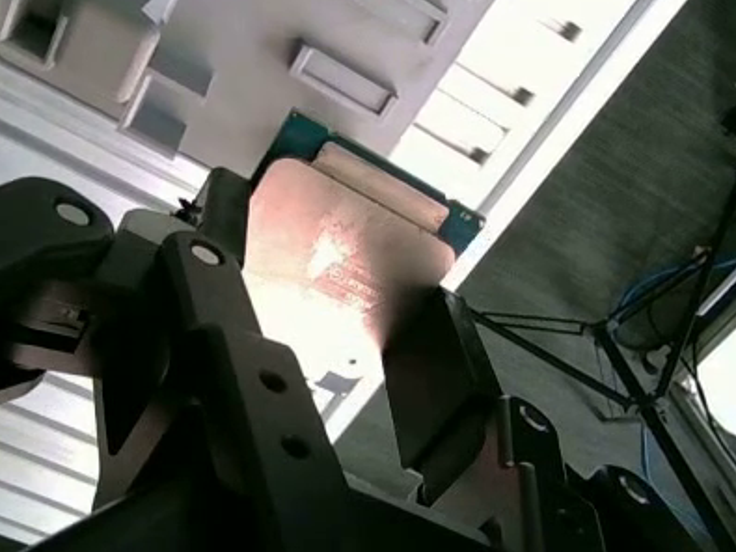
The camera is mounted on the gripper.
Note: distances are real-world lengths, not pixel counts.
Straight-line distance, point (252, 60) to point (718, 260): one hundred eighteen centimetres.
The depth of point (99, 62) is twenty-five centimetres.
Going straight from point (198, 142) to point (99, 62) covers sixteen centimetres.
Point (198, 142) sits forty-one centimetres from the camera.
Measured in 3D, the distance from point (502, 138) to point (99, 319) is thirty-six centimetres.
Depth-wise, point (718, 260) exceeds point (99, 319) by one hundred twenty-six centimetres.
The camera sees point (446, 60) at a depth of forty centimetres.
